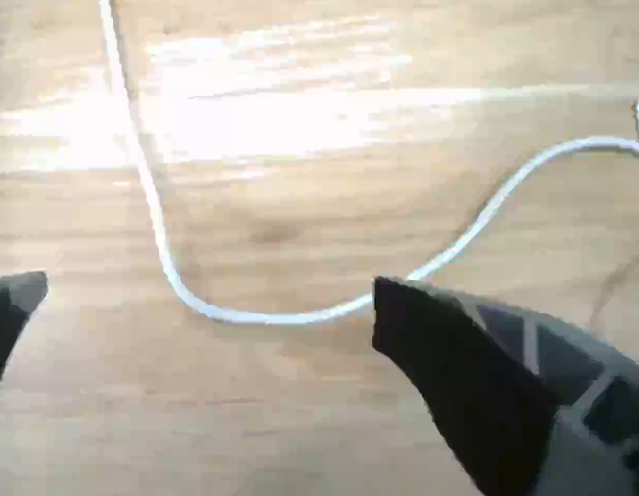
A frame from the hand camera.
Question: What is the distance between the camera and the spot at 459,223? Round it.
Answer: The depth is 20 centimetres.

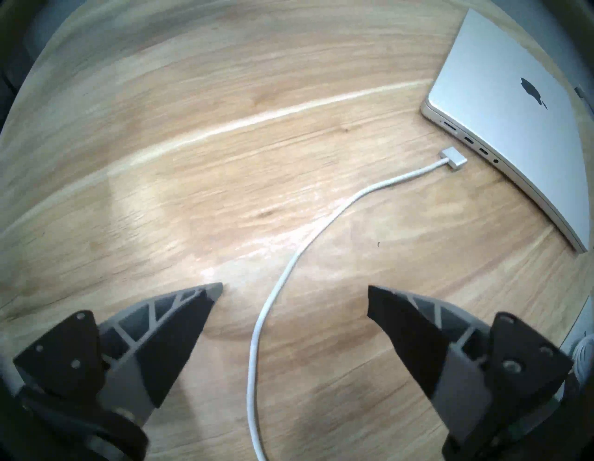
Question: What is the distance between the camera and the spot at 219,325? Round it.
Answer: The depth is 12 centimetres.

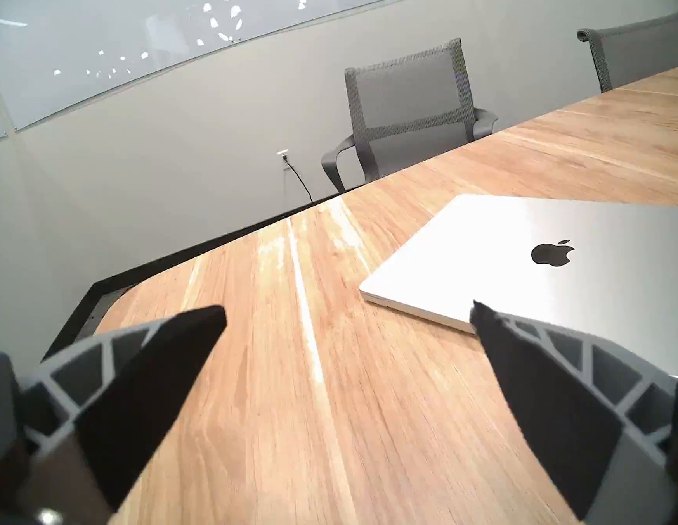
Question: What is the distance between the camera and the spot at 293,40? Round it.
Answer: The depth is 211 centimetres.

